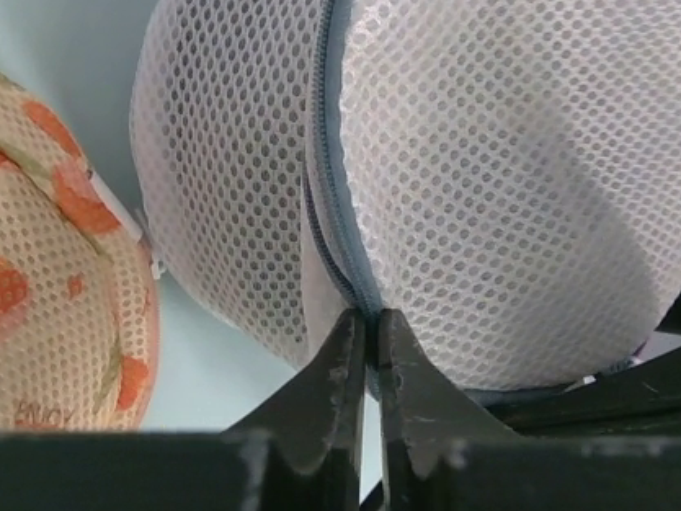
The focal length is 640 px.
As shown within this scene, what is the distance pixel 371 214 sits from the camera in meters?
0.143

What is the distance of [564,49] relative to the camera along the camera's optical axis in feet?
0.529

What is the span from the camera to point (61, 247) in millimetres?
173

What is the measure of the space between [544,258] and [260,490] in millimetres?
155

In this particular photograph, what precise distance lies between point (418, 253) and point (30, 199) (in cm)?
10.0

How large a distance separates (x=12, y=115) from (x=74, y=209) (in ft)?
0.093

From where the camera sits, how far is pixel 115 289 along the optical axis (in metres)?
0.191

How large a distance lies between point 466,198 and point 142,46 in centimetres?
12.4

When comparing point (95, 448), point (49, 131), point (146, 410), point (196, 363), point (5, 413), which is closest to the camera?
point (95, 448)

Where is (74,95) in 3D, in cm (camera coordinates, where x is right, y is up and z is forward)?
(-8.2, 5.0, 20.1)

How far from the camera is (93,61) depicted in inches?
8.05

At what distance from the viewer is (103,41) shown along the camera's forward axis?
20.6 centimetres

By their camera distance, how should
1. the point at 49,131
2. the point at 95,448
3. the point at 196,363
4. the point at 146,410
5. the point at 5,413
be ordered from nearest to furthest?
the point at 95,448
the point at 5,413
the point at 49,131
the point at 146,410
the point at 196,363

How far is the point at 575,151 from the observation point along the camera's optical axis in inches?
6.73

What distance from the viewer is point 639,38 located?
0.166 metres

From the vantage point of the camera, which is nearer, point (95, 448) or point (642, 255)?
point (95, 448)

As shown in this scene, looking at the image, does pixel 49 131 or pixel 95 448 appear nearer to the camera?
pixel 95 448

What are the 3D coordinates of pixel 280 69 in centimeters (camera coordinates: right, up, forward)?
(-1.5, 4.8, 16.5)

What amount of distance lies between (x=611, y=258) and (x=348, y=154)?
0.311 ft

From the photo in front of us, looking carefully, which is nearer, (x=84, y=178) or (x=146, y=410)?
(x=84, y=178)

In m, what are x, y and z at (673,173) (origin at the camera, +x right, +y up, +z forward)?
(0.099, 0.024, 0.183)

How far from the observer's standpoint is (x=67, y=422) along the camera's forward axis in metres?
0.175

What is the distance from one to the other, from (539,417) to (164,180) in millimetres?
129
